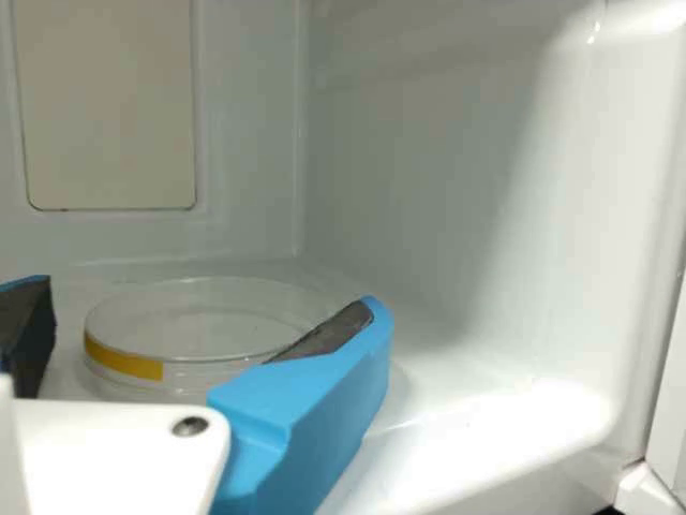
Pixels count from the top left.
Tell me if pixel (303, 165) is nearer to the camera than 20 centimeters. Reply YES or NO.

NO

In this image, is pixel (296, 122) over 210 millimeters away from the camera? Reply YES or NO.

YES

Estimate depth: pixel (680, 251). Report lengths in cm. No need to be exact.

~15 centimeters

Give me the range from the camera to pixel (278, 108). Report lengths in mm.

~319 millimeters

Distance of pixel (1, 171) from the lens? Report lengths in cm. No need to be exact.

~26 centimeters

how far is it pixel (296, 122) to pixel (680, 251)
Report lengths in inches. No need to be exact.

~9 inches

